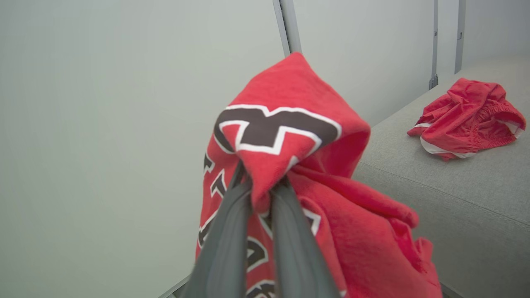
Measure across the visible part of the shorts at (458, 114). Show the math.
True size ≈ 14.8 cm
Opposite edges: (442, 95), (487, 149)
Size in the image = sqrt((487 - 442)^2 + (149 - 95)^2) = 70 px
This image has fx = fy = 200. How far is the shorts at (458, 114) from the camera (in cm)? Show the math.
Depth = focal length * true size / size in the image = 200 * 14.8 / 70 = 42.3 cm
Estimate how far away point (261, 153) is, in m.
0.080
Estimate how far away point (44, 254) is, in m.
0.462
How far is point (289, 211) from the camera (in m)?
0.067
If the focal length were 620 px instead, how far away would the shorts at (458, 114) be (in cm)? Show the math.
Depth = focal length * true size / size in the image = 620 * 14.8 / 70 = 131.1 cm
